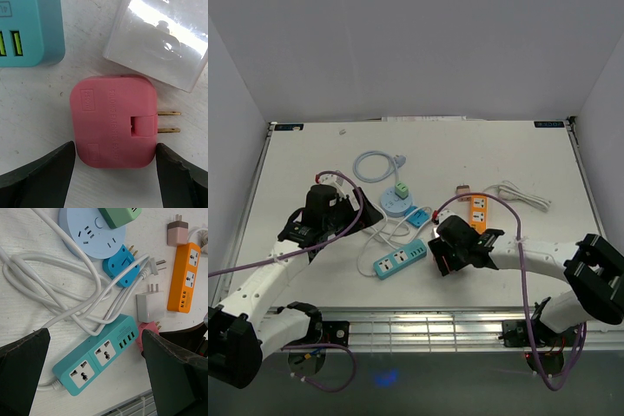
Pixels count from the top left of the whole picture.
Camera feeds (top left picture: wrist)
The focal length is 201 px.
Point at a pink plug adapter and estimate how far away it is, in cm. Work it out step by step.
Position in the image: (113, 125)
Edge pixels: (124, 76), (126, 167)
Size in the image = √((126 - 124)² + (167 - 76)²) = 91 px
Physical size ≈ 6.3 cm
Depth = focal length · physical size / size in the image = 201 · 6.3 / 91 = 13.9 cm
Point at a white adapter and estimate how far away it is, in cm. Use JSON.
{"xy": [169, 41], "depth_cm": 10.1}
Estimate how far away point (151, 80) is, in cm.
13.7
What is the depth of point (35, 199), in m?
0.083
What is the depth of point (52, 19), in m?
0.113
